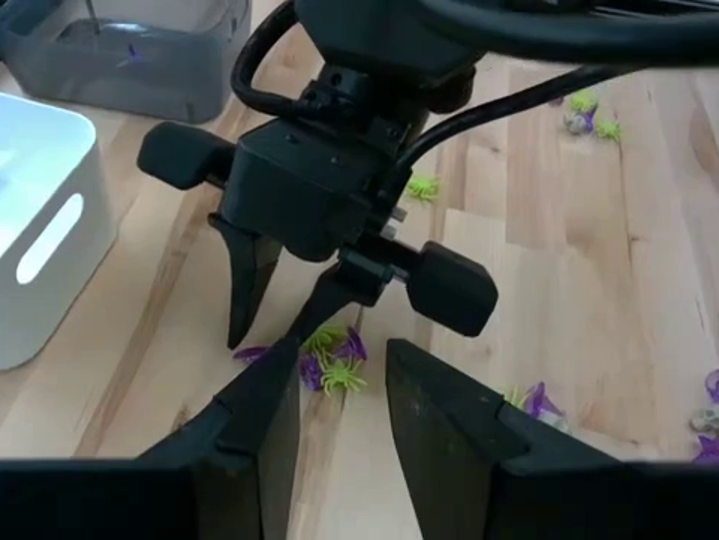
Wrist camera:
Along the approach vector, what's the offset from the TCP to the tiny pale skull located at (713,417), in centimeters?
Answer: 13
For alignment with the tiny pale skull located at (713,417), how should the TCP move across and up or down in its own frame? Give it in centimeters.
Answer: 22 right / 11 down
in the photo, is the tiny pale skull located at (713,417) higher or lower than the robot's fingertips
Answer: lower
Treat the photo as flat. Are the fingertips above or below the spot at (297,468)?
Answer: above
